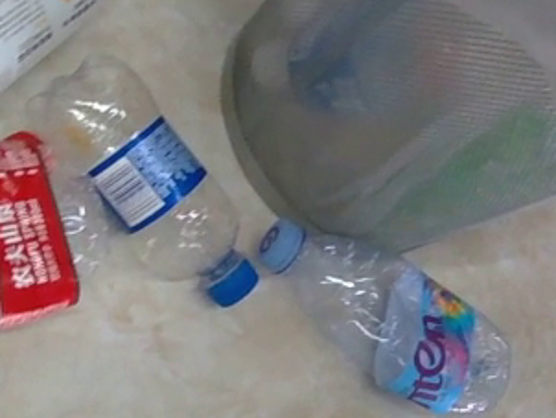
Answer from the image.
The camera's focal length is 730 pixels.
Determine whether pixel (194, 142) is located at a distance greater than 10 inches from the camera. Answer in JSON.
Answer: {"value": true}
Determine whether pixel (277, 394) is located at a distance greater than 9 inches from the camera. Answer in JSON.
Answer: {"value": true}
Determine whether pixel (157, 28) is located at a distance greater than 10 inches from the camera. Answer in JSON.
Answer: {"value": true}
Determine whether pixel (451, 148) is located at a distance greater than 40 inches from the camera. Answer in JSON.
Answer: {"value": false}
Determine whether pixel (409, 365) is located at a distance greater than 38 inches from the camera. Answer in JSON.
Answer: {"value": false}
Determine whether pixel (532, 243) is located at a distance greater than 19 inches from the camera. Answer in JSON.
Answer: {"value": true}
